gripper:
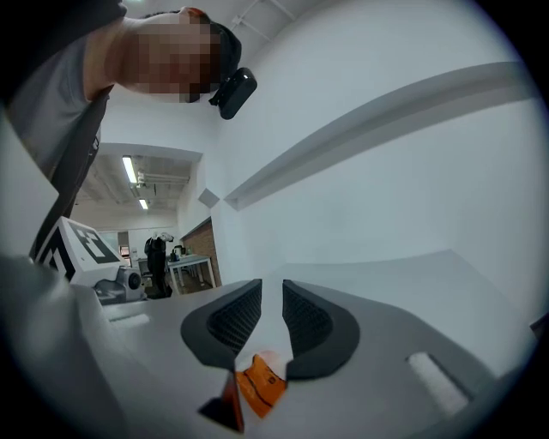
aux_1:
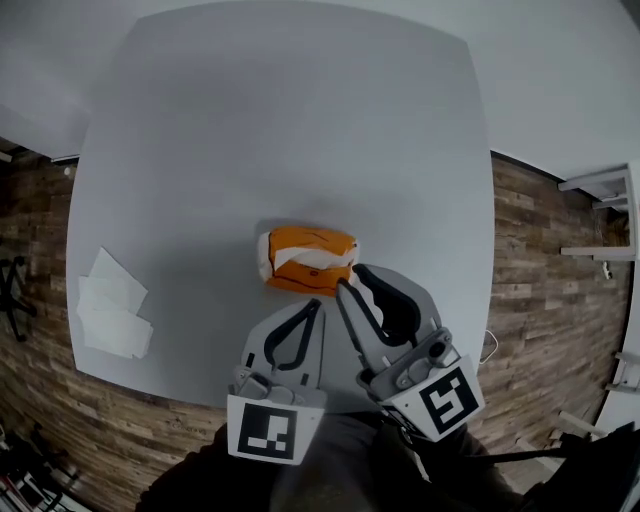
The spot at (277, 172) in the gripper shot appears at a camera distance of 101 centimeters.
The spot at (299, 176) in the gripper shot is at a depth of 88 centimeters.
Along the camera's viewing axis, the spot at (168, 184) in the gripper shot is 355 centimeters out.
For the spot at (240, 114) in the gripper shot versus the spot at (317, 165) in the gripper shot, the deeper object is the spot at (240, 114) in the gripper shot.
